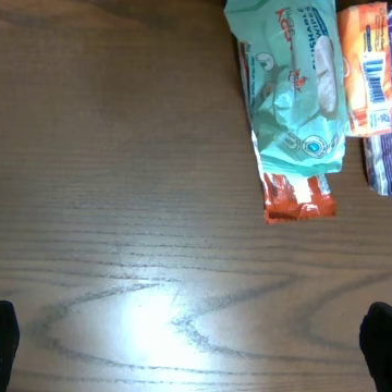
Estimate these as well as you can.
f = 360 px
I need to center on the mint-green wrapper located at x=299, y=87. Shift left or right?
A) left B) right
B)
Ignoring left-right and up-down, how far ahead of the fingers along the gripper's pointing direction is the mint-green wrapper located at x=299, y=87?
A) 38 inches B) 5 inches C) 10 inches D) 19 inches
B)
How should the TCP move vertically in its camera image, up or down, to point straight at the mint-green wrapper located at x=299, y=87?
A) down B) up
B)
